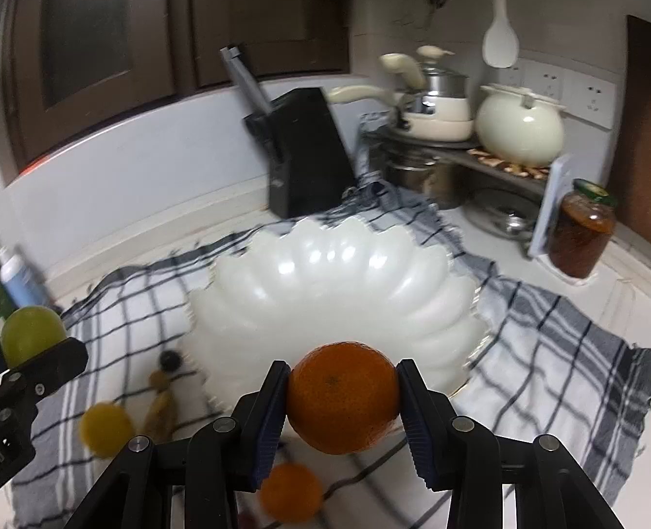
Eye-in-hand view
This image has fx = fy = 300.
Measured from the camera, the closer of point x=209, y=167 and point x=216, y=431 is point x=216, y=431.
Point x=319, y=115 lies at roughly 453 millimeters from the camera.
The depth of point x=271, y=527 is 158 millimeters.
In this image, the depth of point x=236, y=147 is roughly 522 millimeters.
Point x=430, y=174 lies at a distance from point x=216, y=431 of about 532 millimeters.
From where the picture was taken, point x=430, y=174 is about 504 millimeters away.
